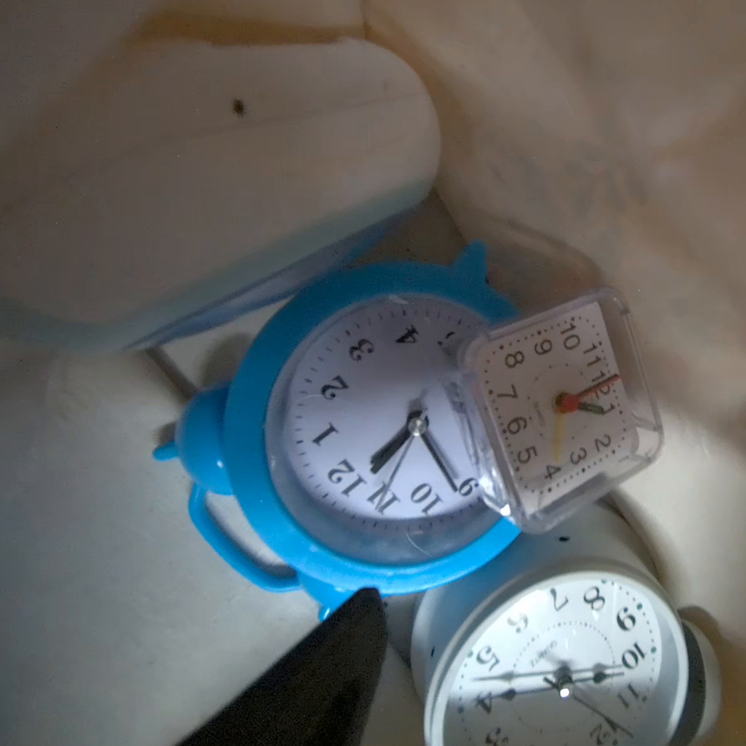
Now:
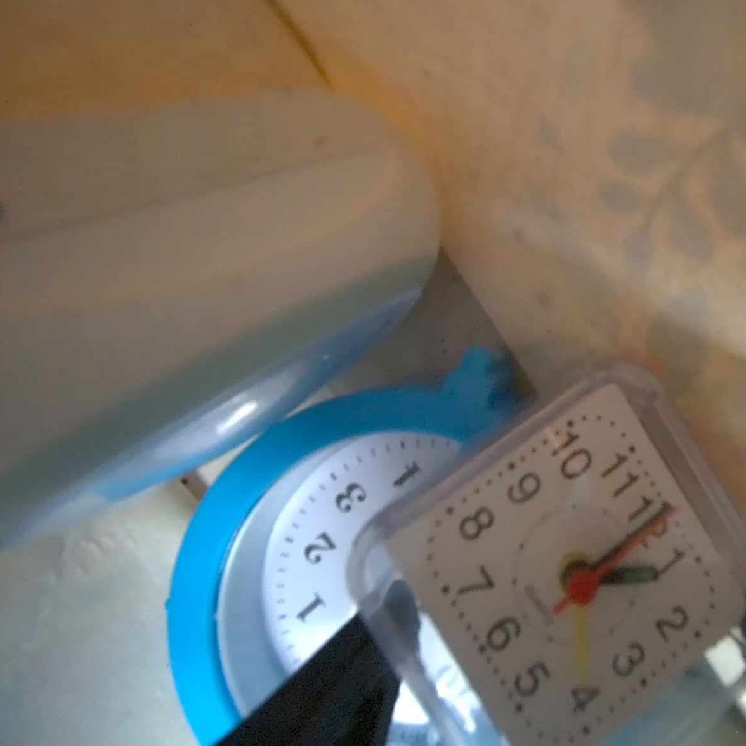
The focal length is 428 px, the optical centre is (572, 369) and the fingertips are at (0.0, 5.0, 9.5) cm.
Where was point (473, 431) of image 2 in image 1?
[484, 299]
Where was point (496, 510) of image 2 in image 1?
[526, 355]
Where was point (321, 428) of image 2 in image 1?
[353, 288]
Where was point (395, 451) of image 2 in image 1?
[398, 317]
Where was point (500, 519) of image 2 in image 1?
[527, 360]
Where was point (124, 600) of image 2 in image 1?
[102, 450]
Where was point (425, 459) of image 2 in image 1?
[421, 324]
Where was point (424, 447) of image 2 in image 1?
[420, 315]
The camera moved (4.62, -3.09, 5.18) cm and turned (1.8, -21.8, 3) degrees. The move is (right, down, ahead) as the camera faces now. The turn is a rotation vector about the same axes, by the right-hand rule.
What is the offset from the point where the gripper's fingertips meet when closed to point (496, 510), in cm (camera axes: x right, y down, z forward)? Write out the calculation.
In image 1: (526, 355)
Lens distortion: small
Corrected for the turn = (526, 355) rotated by (-1.8, 21.8, -3) degrees = (692, 366)
Shift in x = 692 - 496 = 196 px
Pixels from centre = 692 - 572 = 120 px
Depth = (focal length · move right - pixels from centre · move ahead) / shift = (428 · 4.62 - 120 · 5.18) / 196 = (1977.36 - 621.6) / 196 = 1355.76 / 196 = 6.9 cm
Right of the camera = (x - centre x) · depth / focal length = (496 - 572) · 6.9 / 428 = -1.2 cm
Down from the camera = (y - centre y) · depth / focal length = (510 - 369) · 6.9 / 428 = 2.3 cm
From the fingertips = (right, down, depth) - fingertips = (-1.2, 2.3, 6.9) - (0.0, 5.0, 9.5) = (-1.2, -2.7, -2.6) cm
Between the fingers? no
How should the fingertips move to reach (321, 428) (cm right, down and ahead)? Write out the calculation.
In image 1: (353, 288)
Lens distortion: small
Corrected for the turn = (353, 288) rotated by (-1.8, 21.8, -3) degrees = (530, 316)
Shift in x = 530 - 321 = 209 px
Pixels from centre = 530 - 572 = -42 px
Depth = (focal length · move right - pixels from centre · move ahead) / shift = (428 · 4.62 - (-42) · 5.18) / 209 = (1977.36 - (-217.56)) / 209 = 2194.92 / 209 = 10.5 cm
Right of the camera = (x - centre x) · depth / focal length = (321 - 572) · 10.5 / 428 = -6.2 cm
Down from the camera = (y - centre y) · depth / focal length = (428 - 369) · 10.5 / 428 = 1.4 cm
From the fingertips = (right, down, depth) - fingertips = (-6.2, 1.4, 10.5) - (0.0, 5.0, 9.5) = (-6.2, -3.6, 1.0) cm
Between the fingers? no
